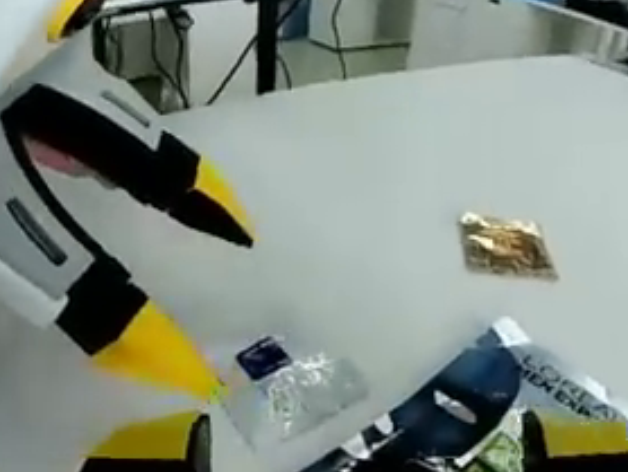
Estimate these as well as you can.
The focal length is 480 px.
Operator: Which is nearest the camera out of the spot at pixel (373, 195) and the spot at pixel (294, 396)?
Robot: the spot at pixel (294, 396)
Operator: Which of the spot at pixel (44, 46) or the spot at pixel (459, 125) is the shorter distance from the camera?
Robot: the spot at pixel (44, 46)
Operator: How much is the distance from the spot at pixel (358, 19) to the spot at pixel (44, 46)?
Robot: ~374.2cm
Operator: Guess how far the spot at pixel (358, 19) is from the lens.
Robot: ~346.3cm
Operator: i need the depth for the spot at pixel (281, 342)
Robot: ~24.4cm
